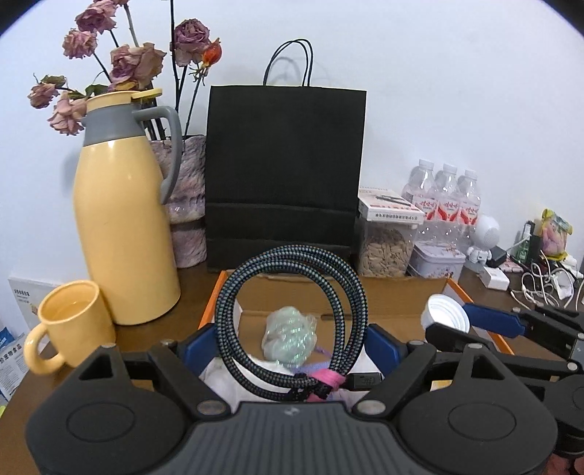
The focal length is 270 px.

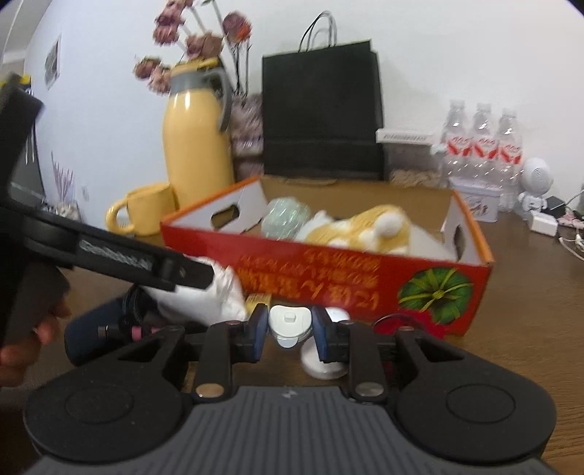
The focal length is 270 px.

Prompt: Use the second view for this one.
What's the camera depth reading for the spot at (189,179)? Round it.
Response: 49 cm

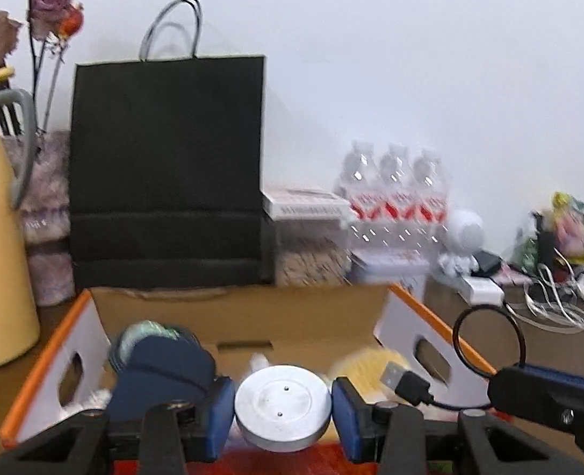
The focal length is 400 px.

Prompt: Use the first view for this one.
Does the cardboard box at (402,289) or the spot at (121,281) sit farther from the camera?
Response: the cardboard box at (402,289)

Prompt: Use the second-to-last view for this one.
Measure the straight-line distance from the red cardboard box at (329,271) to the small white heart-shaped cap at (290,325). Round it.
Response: 10 cm

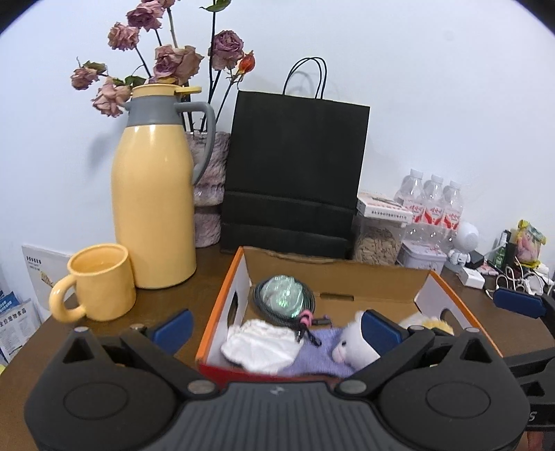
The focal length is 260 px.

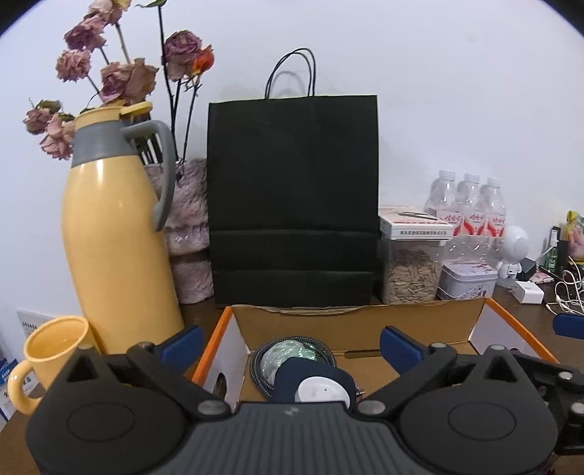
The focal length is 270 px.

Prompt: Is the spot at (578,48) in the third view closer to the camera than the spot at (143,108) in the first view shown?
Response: no

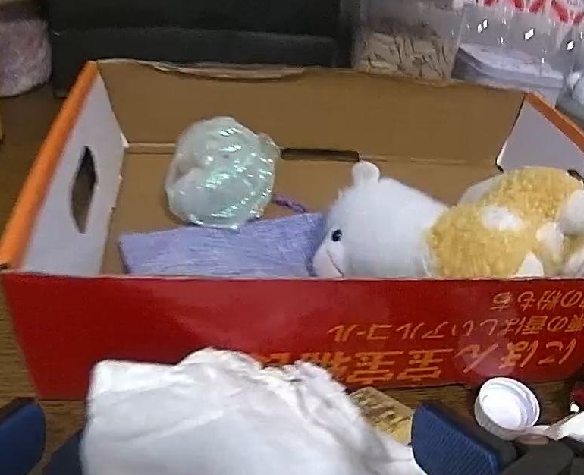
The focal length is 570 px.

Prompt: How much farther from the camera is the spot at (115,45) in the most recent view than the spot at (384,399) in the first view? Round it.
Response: 40 cm

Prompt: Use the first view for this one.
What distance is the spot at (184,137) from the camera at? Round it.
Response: 39 cm

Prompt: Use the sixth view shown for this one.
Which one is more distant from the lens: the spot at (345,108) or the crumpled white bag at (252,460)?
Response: the spot at (345,108)

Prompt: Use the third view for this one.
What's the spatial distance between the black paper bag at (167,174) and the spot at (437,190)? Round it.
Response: 42 cm

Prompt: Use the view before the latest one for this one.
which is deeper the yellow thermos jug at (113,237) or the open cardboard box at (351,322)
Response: the open cardboard box

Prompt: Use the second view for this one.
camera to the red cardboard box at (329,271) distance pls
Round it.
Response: 21 cm

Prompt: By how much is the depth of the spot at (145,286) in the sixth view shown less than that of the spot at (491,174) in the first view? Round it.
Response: 32 cm

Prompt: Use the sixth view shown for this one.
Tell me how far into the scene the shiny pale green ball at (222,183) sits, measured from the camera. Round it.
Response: 31 cm

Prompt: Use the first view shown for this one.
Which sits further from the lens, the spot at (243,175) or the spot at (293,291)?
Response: the spot at (243,175)

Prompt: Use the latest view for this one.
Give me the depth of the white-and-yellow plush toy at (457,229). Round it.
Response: 23 cm

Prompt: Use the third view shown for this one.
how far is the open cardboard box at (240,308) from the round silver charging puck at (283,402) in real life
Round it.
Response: 28 cm

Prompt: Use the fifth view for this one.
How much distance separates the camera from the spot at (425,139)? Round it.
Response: 43 cm

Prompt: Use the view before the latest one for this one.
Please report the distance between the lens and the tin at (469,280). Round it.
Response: 38 cm

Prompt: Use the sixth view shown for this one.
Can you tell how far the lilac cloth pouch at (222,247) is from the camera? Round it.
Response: 30 cm

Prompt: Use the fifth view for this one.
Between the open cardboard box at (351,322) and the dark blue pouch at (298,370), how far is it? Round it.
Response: 10 cm

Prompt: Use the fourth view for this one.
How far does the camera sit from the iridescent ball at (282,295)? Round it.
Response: 33 cm

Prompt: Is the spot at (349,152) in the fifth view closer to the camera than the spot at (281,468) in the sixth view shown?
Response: no

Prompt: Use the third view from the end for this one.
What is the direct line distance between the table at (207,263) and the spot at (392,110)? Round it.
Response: 53 cm

